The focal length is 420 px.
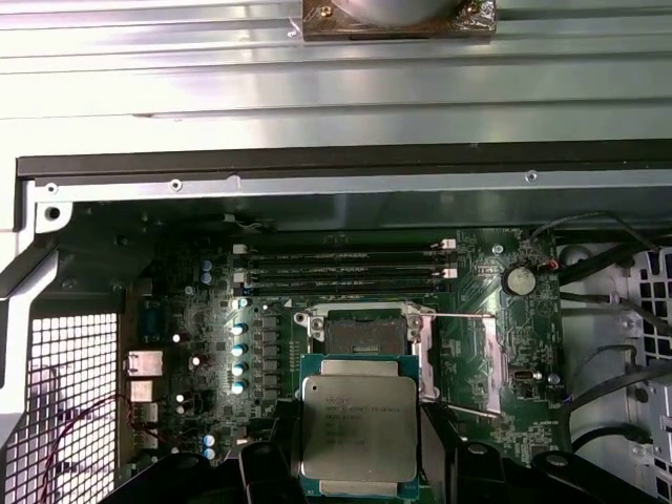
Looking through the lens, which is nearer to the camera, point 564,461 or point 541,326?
point 564,461

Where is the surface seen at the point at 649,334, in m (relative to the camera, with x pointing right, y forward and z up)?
(0.227, 0.298, -0.056)

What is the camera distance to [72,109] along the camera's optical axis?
0.344 meters

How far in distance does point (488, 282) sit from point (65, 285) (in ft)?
0.866

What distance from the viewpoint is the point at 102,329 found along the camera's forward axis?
0.254 meters

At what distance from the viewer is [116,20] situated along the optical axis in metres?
0.352

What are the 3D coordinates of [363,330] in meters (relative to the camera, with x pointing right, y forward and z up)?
(0.020, 0.300, -0.052)

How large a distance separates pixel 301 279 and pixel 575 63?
0.286 meters

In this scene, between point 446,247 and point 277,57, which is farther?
point 277,57

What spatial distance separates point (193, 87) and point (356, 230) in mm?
185

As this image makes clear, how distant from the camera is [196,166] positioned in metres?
0.162

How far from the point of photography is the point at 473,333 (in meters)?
0.301

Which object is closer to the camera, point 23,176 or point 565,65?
point 23,176

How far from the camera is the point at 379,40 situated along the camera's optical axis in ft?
1.136

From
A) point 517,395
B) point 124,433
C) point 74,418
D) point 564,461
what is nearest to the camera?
point 564,461

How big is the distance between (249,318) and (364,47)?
9.49 inches

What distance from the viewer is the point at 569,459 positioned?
0.100 m

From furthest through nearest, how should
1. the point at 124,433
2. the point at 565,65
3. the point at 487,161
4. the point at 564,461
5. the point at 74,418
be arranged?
the point at 565,65, the point at 124,433, the point at 74,418, the point at 487,161, the point at 564,461

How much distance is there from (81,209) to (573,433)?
348 millimetres

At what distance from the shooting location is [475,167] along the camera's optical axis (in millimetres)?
161

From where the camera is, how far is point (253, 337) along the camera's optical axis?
0.303 meters

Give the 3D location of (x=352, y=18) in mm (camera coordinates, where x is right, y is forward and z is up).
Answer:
(13, 340, 198)

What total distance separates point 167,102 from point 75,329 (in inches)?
8.08
